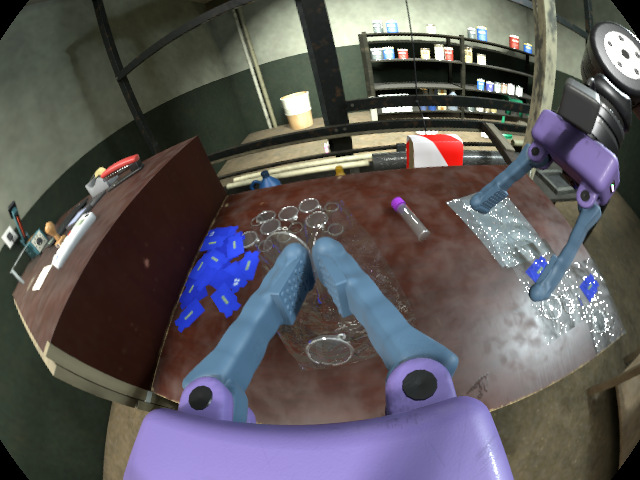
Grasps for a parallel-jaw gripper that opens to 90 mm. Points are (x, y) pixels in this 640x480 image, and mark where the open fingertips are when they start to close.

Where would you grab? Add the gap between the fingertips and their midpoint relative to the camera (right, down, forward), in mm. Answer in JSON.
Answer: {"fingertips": [[390, 215], [408, 204]], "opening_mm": 51, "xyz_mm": [160, -60, 433]}

